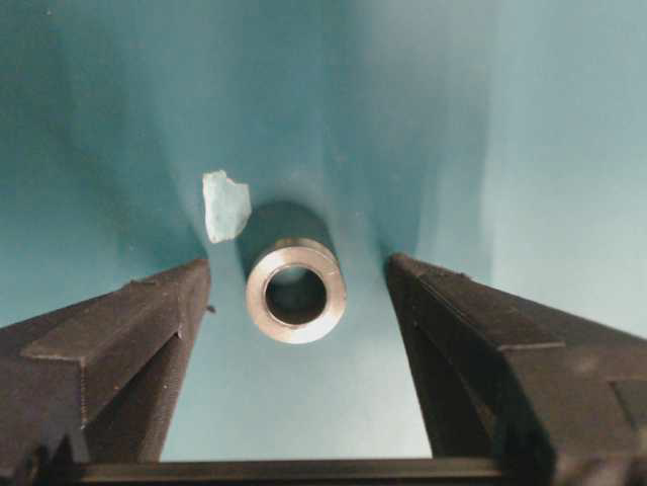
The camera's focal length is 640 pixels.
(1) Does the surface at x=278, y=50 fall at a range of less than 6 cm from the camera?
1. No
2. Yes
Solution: 1
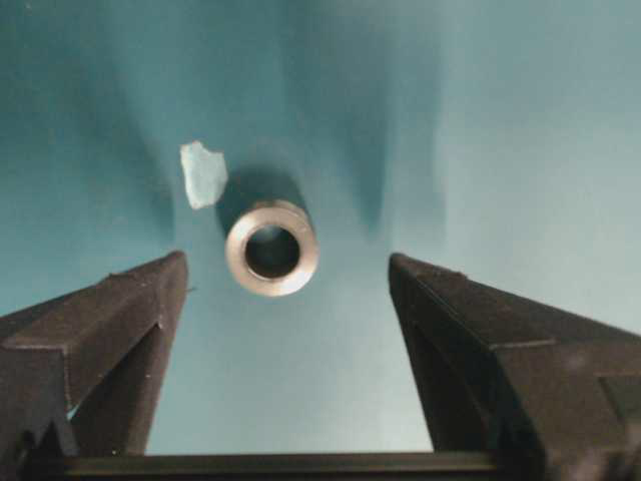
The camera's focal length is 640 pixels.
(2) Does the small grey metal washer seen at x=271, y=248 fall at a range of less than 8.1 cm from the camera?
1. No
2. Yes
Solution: 1
